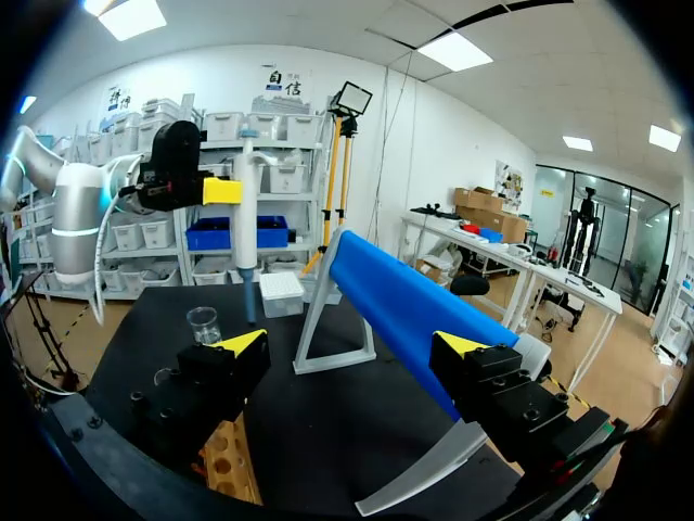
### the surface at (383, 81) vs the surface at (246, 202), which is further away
Of the surface at (383, 81) and the surface at (246, 202), the more distant from the viewpoint is the surface at (383, 81).

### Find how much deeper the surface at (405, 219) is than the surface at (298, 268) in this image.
Depth-wise, the surface at (405, 219) exceeds the surface at (298, 268) by 0.44 metres.

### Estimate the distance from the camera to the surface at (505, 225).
The surface at (505, 225) sits 2.48 metres from the camera.

